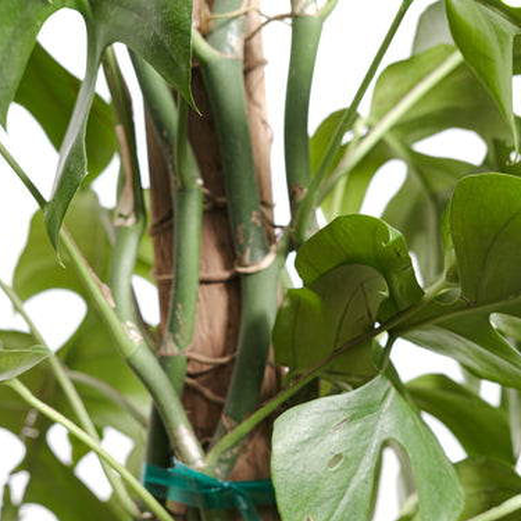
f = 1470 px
Could you estimate how far the green leaf seen at (x=348, y=471) is from the camera?
[1] 0.431 m [2] 0.947 m [3] 0.639 m [4] 1.403 m
3
At what distance from the camera does the green plastic tie seen at (x=210, y=492) appear?
[1] 0.405 m [2] 0.126 m [3] 0.727 m [4] 0.226 m
3
From this vantage point, how far off is the spot at pixel (x=267, y=257)?
[1] 0.752 m [2] 1.148 m [3] 2.679 m [4] 1.754 m
1
At what distance from the camera does the spot at pixel (x=413, y=199) appear?
[1] 0.572 m [2] 0.921 m
2
From the camera, how far is the spot at pixel (x=441, y=329)?
[1] 0.695 m [2] 0.357 m [3] 0.183 m
1
Estimate depth: the spot at pixel (x=457, y=342).
[1] 0.189 m [2] 0.363 m [3] 0.098 m [4] 0.698 m
4
